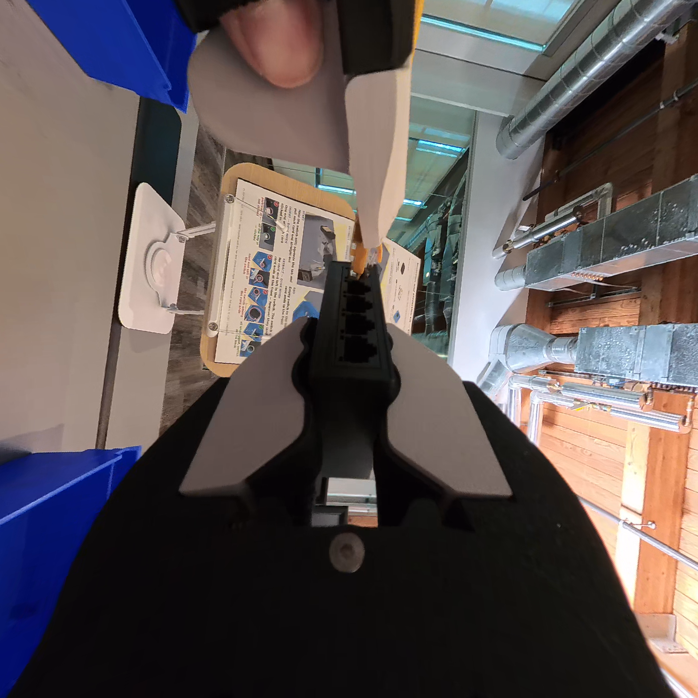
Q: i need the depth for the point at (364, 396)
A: 83 millimetres
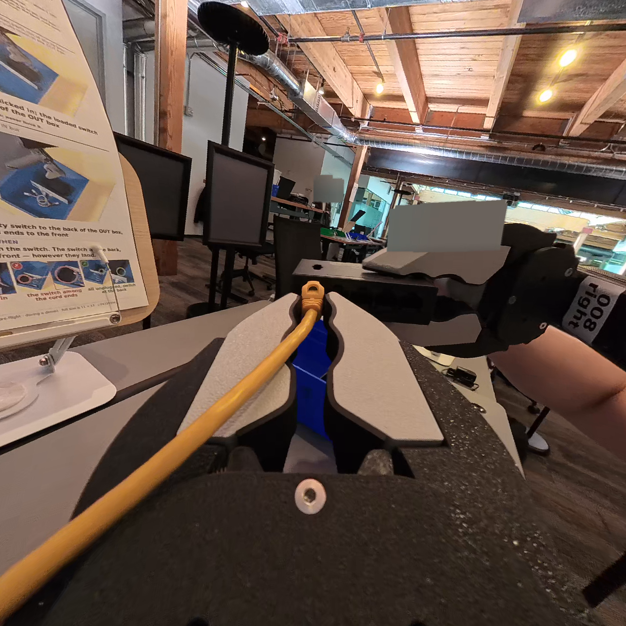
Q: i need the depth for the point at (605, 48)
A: 2964 millimetres
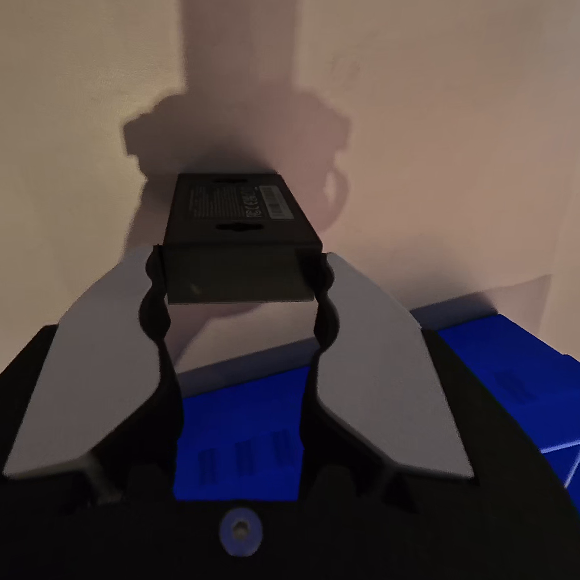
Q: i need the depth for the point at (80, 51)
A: 137 millimetres
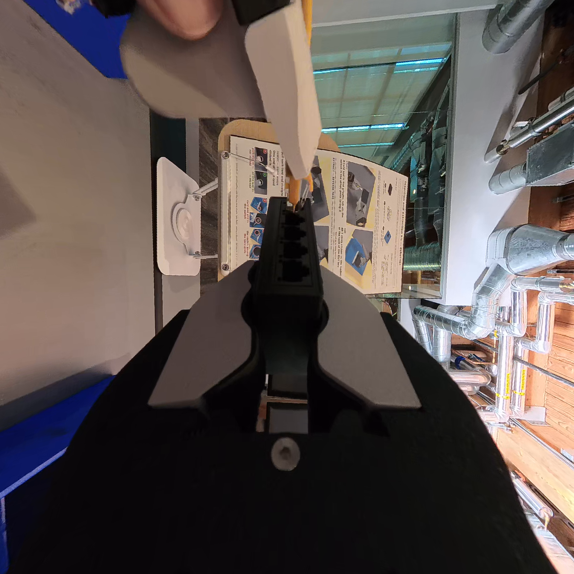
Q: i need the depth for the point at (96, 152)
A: 324 millimetres
